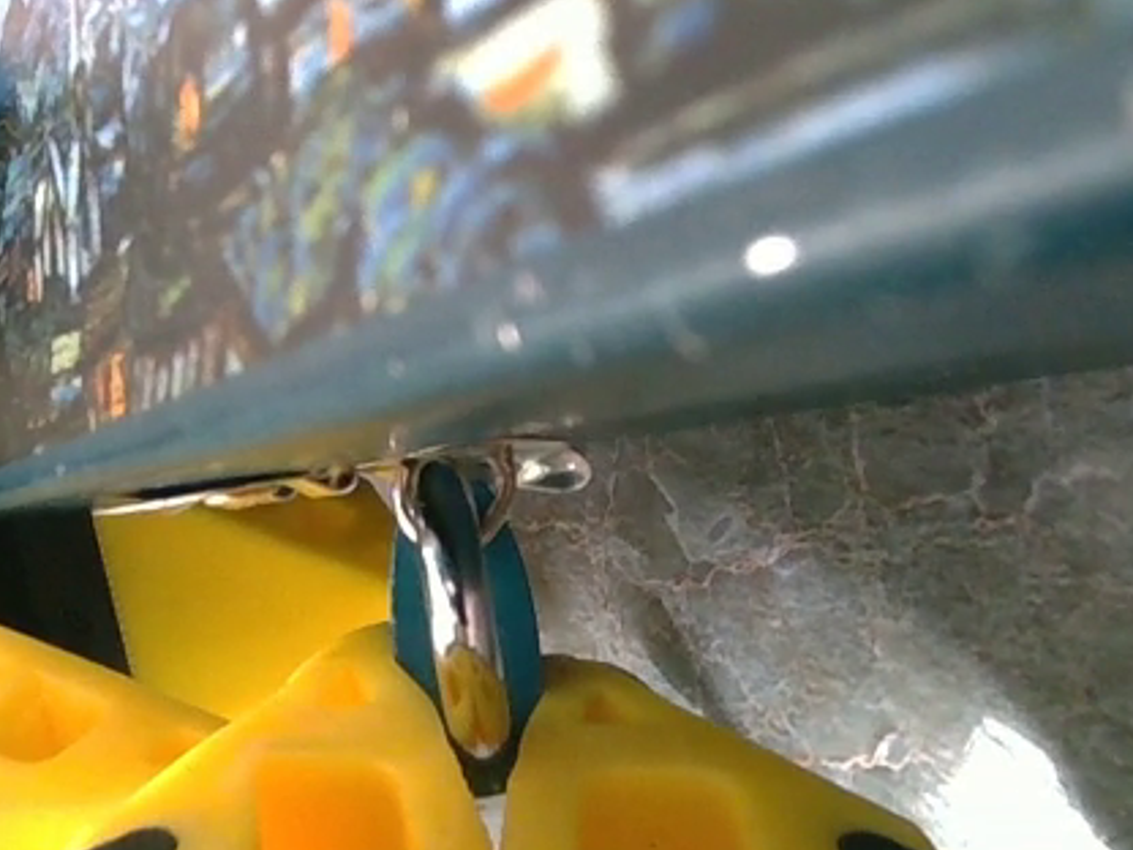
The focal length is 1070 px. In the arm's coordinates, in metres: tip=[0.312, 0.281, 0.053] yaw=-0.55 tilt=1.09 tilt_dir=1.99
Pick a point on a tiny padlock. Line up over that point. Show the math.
Tiny padlock: pixel (450, 627)
Where the gripper would land: (797, 649)
Error right in the picture ≈ 0.009 m, after correcting for the viewing angle (in raw pixels, the point is left of the landing spot)
Error up in the picture ≈ 0.010 m
Picture right, in the arm's axes = (cos(yaw), sin(yaw)) = (cos(-0.55), sin(-0.55)) = (0.853, -0.523)
Picture up, in the arm's axes = (-sin(yaw), cos(yaw)) = (0.523, 0.853)
Move = error right × picture right + error up × picture up = 0.009 × (0.853, -0.523) + 0.010 × (0.523, 0.853) = (0.013, 0.004) m
New position = tip + move = (0.312, 0.281) + (0.013, 0.004) = (0.325, 0.285) m
Distance to move = √(0.013² + 0.004²) = 0.014 m
Lined up to begin with (within 0.02 m)? 0.014 < 0.02, so yes
